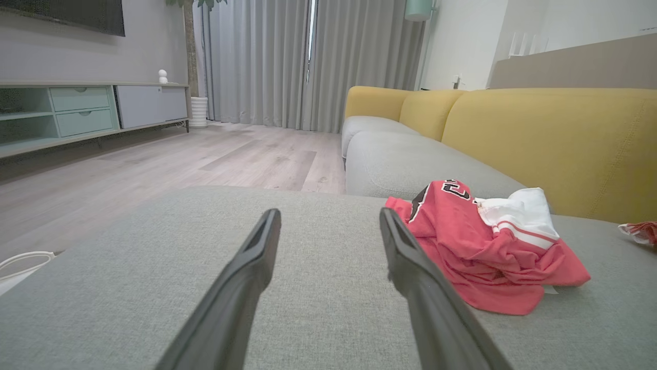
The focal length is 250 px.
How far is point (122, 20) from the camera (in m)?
1.979
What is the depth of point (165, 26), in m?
2.604
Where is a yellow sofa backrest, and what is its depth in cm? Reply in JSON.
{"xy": [566, 139], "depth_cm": 73.7}
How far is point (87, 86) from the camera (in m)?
1.541
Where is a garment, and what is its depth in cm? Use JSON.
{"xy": [498, 258], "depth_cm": 23.5}
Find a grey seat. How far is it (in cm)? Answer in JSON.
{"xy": [395, 162], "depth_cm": 86.1}
